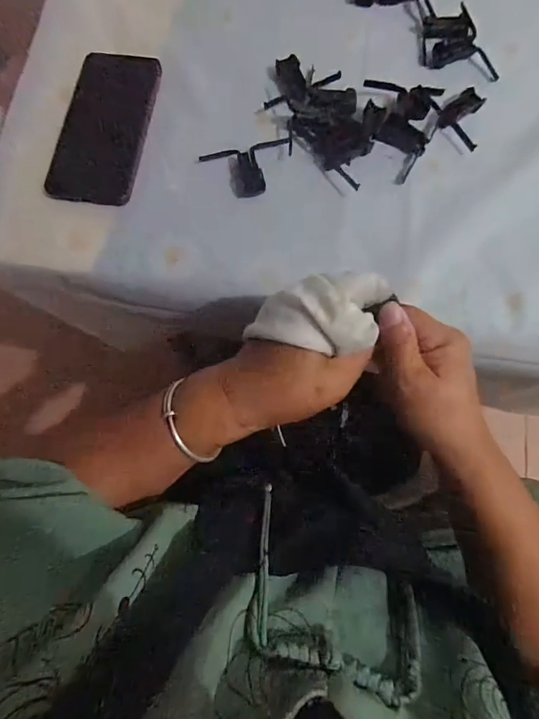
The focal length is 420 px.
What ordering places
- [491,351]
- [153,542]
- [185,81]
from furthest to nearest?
[185,81] → [491,351] → [153,542]

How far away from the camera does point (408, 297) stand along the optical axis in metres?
0.378

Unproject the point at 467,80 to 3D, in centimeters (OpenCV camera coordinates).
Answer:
(20.1, -28.3, 42.6)

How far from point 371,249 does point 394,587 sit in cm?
27.4

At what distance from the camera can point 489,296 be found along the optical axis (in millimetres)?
370

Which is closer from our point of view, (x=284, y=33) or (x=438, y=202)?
(x=438, y=202)

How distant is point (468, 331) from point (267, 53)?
350 mm

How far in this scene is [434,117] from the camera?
1.329 ft

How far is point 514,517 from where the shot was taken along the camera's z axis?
0.280 meters

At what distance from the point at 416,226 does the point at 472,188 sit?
0.216ft

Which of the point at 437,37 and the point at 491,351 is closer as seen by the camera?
the point at 491,351

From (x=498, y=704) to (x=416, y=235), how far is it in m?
0.337

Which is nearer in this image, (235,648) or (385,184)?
(235,648)

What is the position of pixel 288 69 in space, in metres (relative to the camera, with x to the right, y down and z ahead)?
(0.019, -0.289, 0.419)

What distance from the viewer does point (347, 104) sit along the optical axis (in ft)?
1.333

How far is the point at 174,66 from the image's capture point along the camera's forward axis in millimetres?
430

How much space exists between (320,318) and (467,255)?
21.8 centimetres

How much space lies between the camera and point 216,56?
43.4 cm

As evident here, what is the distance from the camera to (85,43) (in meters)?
0.424

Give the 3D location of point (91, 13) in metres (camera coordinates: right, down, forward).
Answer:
(-0.183, -0.354, 0.432)

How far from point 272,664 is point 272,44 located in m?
0.533

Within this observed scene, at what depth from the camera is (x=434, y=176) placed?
39.7 centimetres

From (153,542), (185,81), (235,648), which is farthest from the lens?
(185,81)
